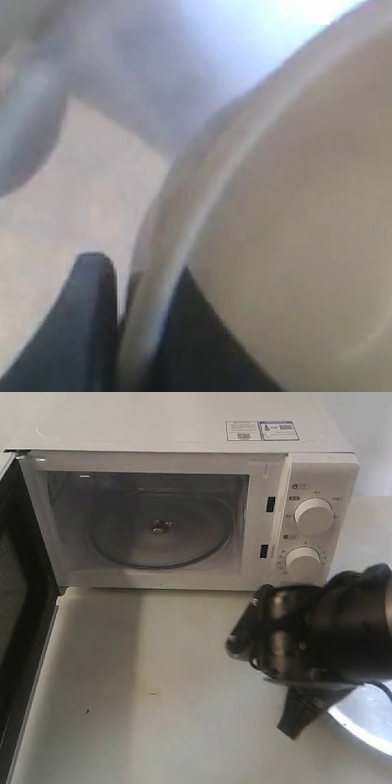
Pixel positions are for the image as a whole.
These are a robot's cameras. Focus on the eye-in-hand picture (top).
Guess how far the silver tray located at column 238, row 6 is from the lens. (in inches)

6.9 inches

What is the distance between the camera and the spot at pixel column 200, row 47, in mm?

174 millimeters

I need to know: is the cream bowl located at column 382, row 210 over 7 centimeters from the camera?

Yes

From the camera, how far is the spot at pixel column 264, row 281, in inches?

6.0 inches

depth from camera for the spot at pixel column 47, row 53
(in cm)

15.3 centimeters

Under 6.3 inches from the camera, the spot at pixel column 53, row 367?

Yes

